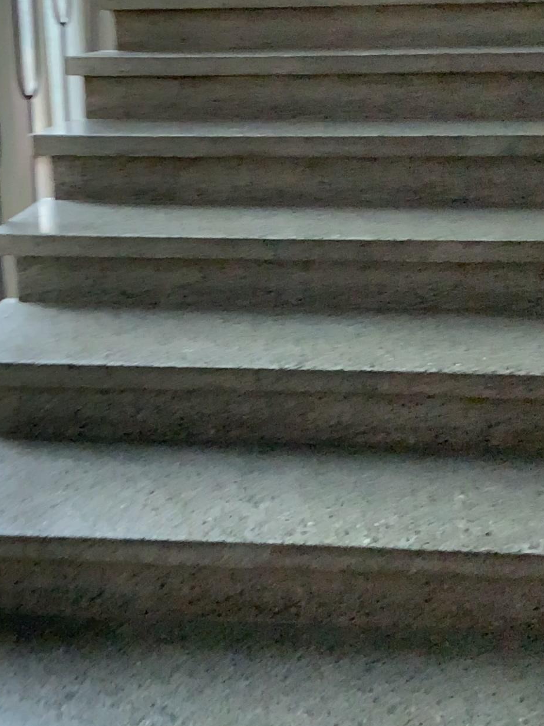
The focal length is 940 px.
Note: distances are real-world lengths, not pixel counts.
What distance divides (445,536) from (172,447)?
0.52 meters

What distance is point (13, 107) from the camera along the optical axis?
2290 millimetres

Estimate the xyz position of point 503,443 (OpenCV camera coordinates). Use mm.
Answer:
(402, 138, 1669)

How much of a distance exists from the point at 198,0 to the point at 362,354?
1.50m

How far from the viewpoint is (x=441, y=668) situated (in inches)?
54.6

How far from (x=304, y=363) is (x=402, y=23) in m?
1.29

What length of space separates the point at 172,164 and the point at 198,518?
97 cm

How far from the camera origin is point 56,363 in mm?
1644

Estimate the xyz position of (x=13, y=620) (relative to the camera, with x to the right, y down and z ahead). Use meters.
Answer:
(-0.40, 0.40, 1.45)

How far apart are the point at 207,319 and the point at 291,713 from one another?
809 millimetres

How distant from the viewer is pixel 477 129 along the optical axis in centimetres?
212

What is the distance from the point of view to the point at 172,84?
2.35m

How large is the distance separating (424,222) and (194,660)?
103cm

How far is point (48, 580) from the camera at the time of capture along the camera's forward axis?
1.44m

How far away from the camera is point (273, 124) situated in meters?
2.20

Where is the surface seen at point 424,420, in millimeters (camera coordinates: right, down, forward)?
(263, 100, 1657)

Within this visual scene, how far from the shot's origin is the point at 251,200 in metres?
2.11

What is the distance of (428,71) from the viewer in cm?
233
